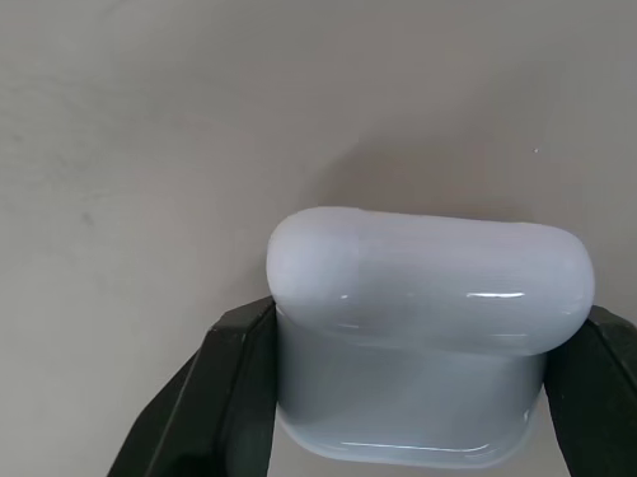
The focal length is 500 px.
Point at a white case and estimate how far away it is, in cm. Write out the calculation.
Pixel: (430, 336)
Edge pixels: (279, 328), (549, 351)
Span in the image = √((549 - 279)² + (351 - 328)²) = 271 px
Actual span ≈ 4.6 cm
Distance from the camera = focal length · actual span / span in the image = 500 · 4.6 / 271 = 8.5 cm
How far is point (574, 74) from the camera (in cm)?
8.6
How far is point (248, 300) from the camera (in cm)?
9.3
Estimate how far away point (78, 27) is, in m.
0.087
